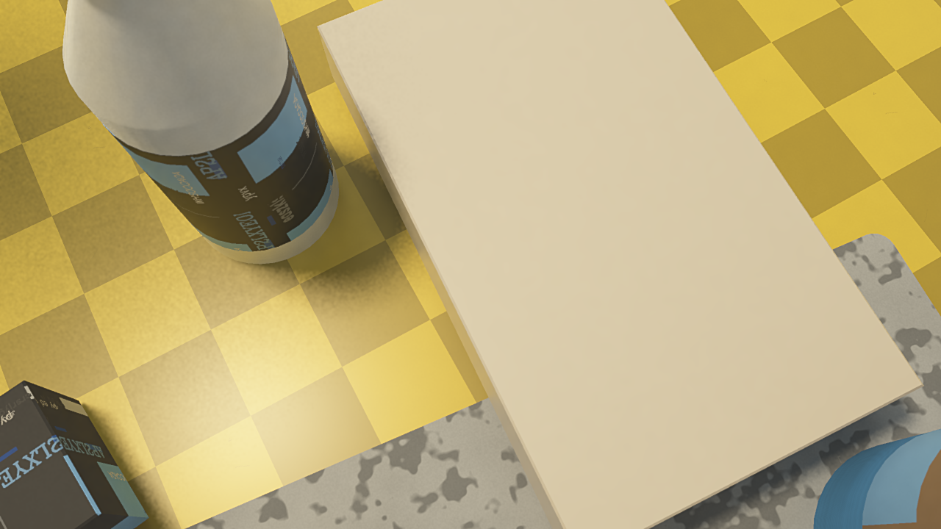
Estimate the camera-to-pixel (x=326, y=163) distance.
12.3 inches
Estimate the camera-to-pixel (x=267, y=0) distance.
9.4 inches
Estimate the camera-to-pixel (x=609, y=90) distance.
12.3 inches
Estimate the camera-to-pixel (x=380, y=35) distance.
12.7 inches
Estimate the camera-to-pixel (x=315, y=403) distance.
12.3 inches
